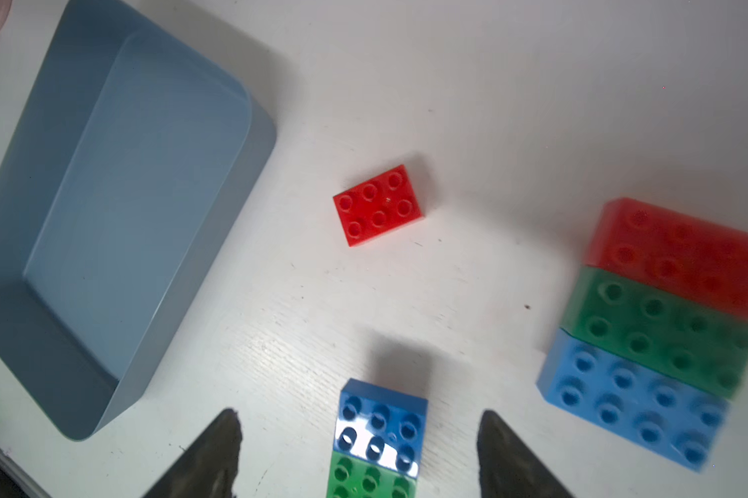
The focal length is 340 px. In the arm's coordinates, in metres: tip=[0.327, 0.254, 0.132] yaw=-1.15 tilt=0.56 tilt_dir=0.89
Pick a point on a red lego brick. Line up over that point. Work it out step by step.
Red lego brick: at (725, 268)
Going straight down, the gripper lands at: (405, 330)
Offset right in the image ~ 0.138 m
Offset up in the image ~ 0.041 m
Image right, in the arm's axes = (cos(yaw), sin(yaw)) = (cos(-1.15), sin(-1.15)) = (0.408, -0.913)
Image up, in the arm's axes = (-sin(yaw), cos(yaw)) = (0.913, 0.408)
Move = offset right * image right + offset up * image up = 0.138 * (0.408, -0.913) + 0.041 * (0.913, 0.408) = (0.094, -0.109) m
New position = tip + move = (0.327, 0.254) + (0.094, -0.109) = (0.421, 0.145) m
Distance to move = sqrt(0.094**2 + (-0.109)**2) = 0.144 m
Lined up to begin with (within 0.02 m)? 0.144 >= 0.02, so no
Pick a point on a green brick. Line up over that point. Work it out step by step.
Green brick: at (682, 338)
Going straight down, the gripper lands at: (405, 330)
Offset right in the image ~ 0.122 m
Offset up in the image ~ 0.013 m, ignoring height (the point only appears below the landing spot because of the viewpoint)
Image right, in the arm's axes = (cos(yaw), sin(yaw)) = (cos(-1.15), sin(-1.15)) = (0.408, -0.913)
Image up, in the arm's axes = (-sin(yaw), cos(yaw)) = (0.913, 0.408)
Move = offset right * image right + offset up * image up = 0.122 * (0.408, -0.913) + 0.013 * (0.913, 0.408) = (0.062, -0.106) m
New position = tip + move = (0.327, 0.254) + (0.062, -0.106) = (0.389, 0.148) m
Distance to move = sqrt(0.062**2 + (-0.106)**2) = 0.123 m
Lined up to begin with (within 0.02 m)? 0.123 >= 0.02, so no
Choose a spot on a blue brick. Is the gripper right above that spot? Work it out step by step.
Blue brick: at (642, 405)
Going straight down, the gripper lands at: (405, 330)
Offset right in the image ~ 0.108 m
Offset up in the image ~ -0.016 m
Image right, in the arm's axes = (cos(yaw), sin(yaw)) = (cos(-1.15), sin(-1.15)) = (0.408, -0.913)
Image up, in the arm's axes = (-sin(yaw), cos(yaw)) = (0.913, 0.408)
Move = offset right * image right + offset up * image up = 0.108 * (0.408, -0.913) + (-0.016) * (0.913, 0.408) = (0.029, -0.105) m
New position = tip + move = (0.327, 0.254) + (0.029, -0.105) = (0.356, 0.149) m
Distance to move = sqrt(0.029**2 + (-0.105)**2) = 0.109 m
Lined up (within 0.02 m)? 0.109 >= 0.02, so no
